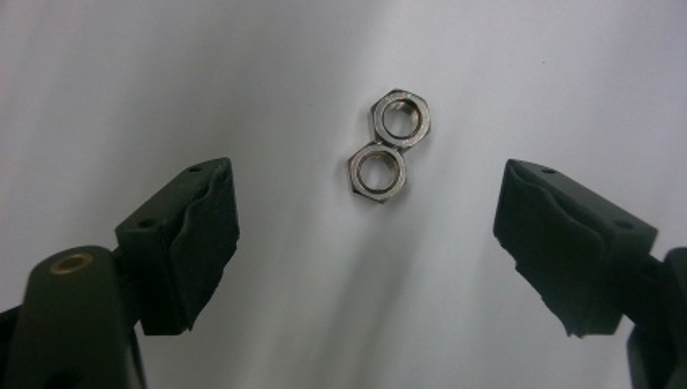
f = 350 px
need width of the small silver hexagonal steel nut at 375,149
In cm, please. 2.0
